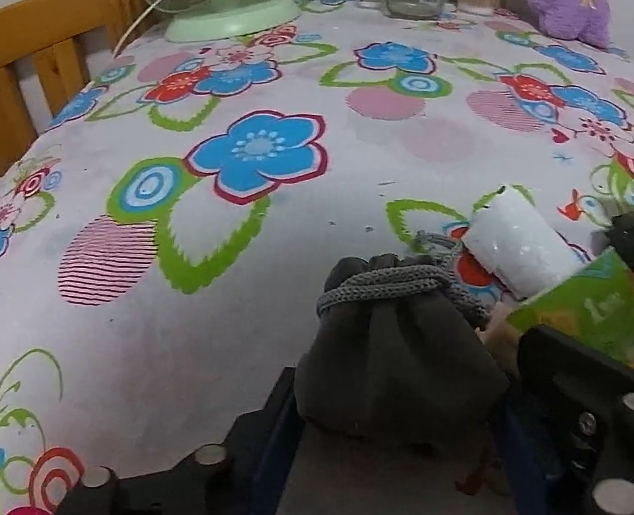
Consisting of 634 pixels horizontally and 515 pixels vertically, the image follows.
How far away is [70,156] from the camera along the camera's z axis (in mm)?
254

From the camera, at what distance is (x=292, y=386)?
0.11 m

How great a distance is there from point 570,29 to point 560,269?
482 millimetres

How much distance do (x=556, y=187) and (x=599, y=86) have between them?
22.2 cm

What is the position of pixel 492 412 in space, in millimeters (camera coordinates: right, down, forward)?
(44, 41, 93)

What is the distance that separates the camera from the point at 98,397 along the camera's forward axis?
0.13m

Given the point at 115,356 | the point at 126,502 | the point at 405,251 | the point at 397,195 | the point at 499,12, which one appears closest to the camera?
the point at 126,502

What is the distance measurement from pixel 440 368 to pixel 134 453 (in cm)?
10.5

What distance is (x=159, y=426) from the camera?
12.5 cm

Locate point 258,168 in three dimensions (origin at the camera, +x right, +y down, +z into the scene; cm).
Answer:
(-3.3, -4.8, 21.8)

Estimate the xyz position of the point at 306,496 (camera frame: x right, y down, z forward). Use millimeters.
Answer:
(-6, 70, 107)

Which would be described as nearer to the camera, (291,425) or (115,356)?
(291,425)

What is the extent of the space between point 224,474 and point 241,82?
299 millimetres

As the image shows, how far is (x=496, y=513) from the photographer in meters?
0.10

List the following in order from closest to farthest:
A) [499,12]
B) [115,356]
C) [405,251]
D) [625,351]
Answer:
[625,351] → [115,356] → [405,251] → [499,12]

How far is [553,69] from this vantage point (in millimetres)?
326

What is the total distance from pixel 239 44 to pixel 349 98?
0.619ft

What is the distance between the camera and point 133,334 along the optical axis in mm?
151

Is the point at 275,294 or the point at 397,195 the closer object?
the point at 275,294

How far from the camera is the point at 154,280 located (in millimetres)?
169

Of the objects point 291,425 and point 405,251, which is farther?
point 405,251

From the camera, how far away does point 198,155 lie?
23.3 centimetres
